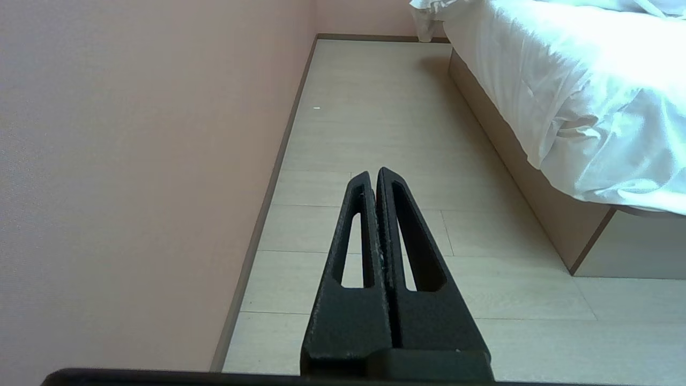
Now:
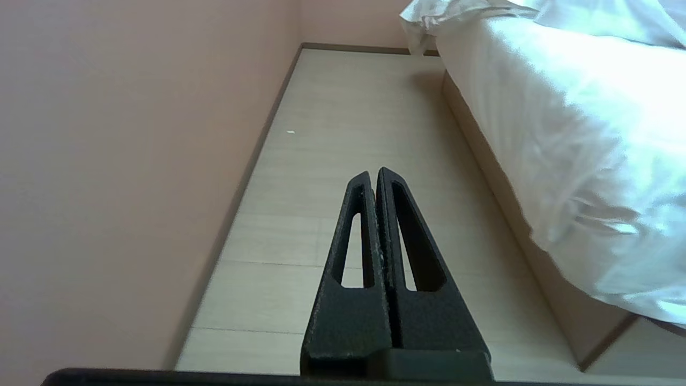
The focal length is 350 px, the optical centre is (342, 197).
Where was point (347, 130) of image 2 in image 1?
[366, 105]
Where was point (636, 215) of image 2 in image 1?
[598, 121]
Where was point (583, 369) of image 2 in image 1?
[572, 273]
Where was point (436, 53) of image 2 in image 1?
[443, 38]
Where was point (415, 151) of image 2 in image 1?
[427, 122]
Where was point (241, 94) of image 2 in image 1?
[281, 69]
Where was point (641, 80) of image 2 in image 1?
[605, 32]
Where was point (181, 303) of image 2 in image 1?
[250, 227]
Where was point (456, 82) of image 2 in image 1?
[463, 57]
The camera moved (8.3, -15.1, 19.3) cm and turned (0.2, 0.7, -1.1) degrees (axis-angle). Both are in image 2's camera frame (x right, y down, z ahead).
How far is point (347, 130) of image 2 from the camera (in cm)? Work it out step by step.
Match in image 1: (366, 105)
Lens distortion: small
With the camera's turn undone = (366, 105) rotated by (-0.2, -0.7, 1.1) degrees = (363, 107)
Shift in y = 107 - 130 = -23 px
Pixels from centre = 107 - 197 = -90 px
Depth = (focal length * move down - pixels from centre * move ahead) / shift = (350 * (-15.1) - (-90) * 19.3) / (-23) = (-5285 - (-1737)) / (-23) = -3548 / (-23) = 154.3 cm
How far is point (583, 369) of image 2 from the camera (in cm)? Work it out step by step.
Match in image 1: (572, 273)
Lens distortion: small
With the camera's turn undone = (572, 273) rotated by (-0.2, -0.7, 1.1) degrees = (565, 278)
Shift in y = 278 - 369 = -91 px
Pixels from centre = 278 - 197 = 81 px
Depth = (focal length * move down - pixels from centre * move ahead) / shift = (350 * (-15.1) - 81 * 19.3) / (-91) = (-5285 - 1563.3) / (-91) = -6848.3 / (-91) = 75.3 cm
